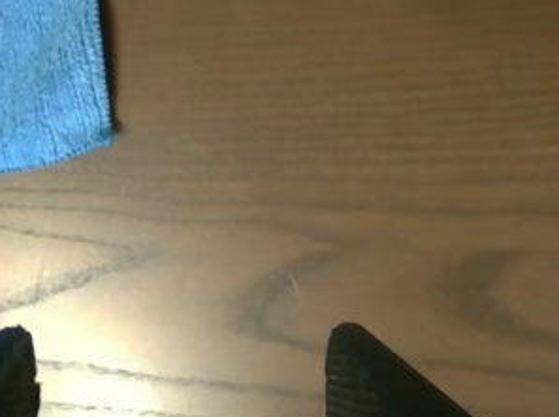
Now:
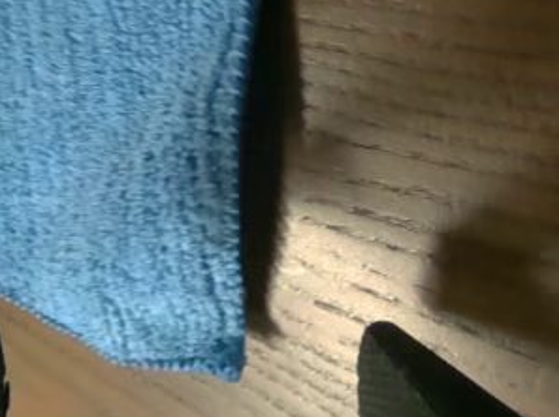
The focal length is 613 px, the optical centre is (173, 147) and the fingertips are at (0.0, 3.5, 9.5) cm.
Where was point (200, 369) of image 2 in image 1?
[94, 145]
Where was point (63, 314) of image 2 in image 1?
[11, 160]
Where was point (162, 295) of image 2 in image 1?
[73, 112]
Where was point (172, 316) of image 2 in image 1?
[77, 125]
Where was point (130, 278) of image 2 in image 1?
[57, 108]
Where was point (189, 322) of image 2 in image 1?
[86, 124]
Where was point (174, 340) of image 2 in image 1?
[79, 137]
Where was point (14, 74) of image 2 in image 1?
out of view
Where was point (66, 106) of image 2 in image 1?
[2, 49]
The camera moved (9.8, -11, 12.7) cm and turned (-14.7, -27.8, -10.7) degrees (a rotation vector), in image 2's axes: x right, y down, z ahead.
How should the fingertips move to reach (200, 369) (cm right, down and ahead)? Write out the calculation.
Match in image 1: (94, 145)
Lens distortion: small
With the camera's turn undone = (94, 145) rotated by (14.7, 27.8, 10.7) degrees = (423, -10)
Shift in y = -10 - 369 = -379 px
Pixels from centre = -10 - 147 = -157 px
Depth = (focal length * move down - pixels from centre * move ahead) / shift = (613 * (-11) - (-157) * 12.7) / (-379) = (-6743 - (-1993.9)) / (-379) = -4749.1 / (-379) = 12.5 cm
Right of the camera = (x - centre x) * depth / focal length = (200 - 173) * 12.5 / 613 = 0.6 cm
Down from the camera = (y - centre y) * depth / focal length = (369 - 147) * 12.5 / 613 = 4.5 cm
Offset = (right, down, depth) - fingertips = (0.6, 4.5, 12.5) - (0.0, 3.5, 9.5) = (0.6, 1.0, 3.0) cm
Would the fingertips close on that exact spot? no
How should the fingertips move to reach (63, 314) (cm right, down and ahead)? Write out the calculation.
Match in image 1: (11, 160)
Lens distortion: small
With the camera's turn undone = (11, 160) rotated by (14.7, 27.8, 10.7) degrees = (330, -4)
Shift in y = -4 - 314 = -318 px
Pixels from centre = -4 - 147 = -151 px
Depth = (focal length * move down - pixels from centre * move ahead) / shift = (613 * (-11) - (-151) * 12.7) / (-318) = (-6743 - (-1917.7)) / (-318) = -4825.3 / (-318) = 15.2 cm
Right of the camera = (x - centre x) * depth / focal length = (63 - 173) * 15.2 / 613 = -2.7 cm
Down from the camera = (y - centre y) * depth / focal length = (314 - 147) * 15.2 / 613 = 4.1 cm
Offset = (right, down, depth) - fingertips = (-2.7, 4.1, 15.2) - (0.0, 3.5, 9.5) = (-2.7, 0.6, 5.7) cm
Would the fingertips close on that exact spot? no
